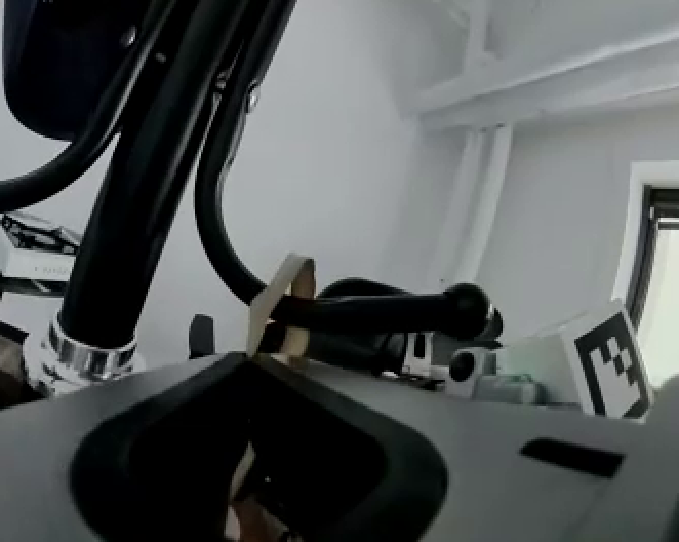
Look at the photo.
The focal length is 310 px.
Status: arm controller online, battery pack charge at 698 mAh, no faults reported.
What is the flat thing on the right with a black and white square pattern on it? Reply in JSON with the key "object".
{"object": "fiducial marker"}
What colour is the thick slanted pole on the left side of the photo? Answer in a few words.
It is black.
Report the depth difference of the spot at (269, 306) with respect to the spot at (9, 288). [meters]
-0.34 meters
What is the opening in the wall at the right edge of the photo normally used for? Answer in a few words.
Letting in daylight
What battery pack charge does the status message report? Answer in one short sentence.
The battery pack charge is reported as 698 mAh.
